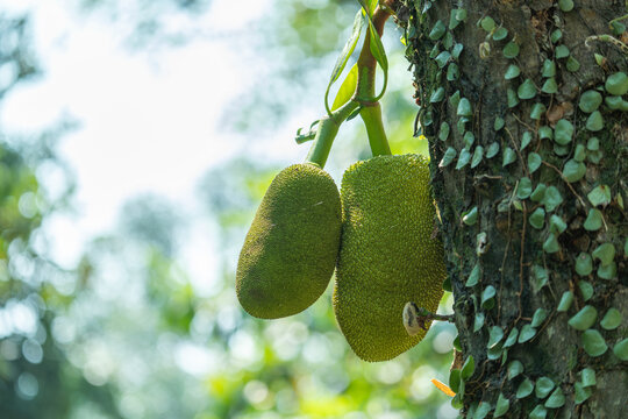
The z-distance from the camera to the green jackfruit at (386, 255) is 131.5 cm.
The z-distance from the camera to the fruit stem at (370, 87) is 145.8 cm.
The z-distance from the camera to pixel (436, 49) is 119.4 cm.
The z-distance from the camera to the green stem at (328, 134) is 147.0 cm.
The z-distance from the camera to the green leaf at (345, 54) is 138.4 cm.
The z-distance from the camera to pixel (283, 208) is 138.3 cm.
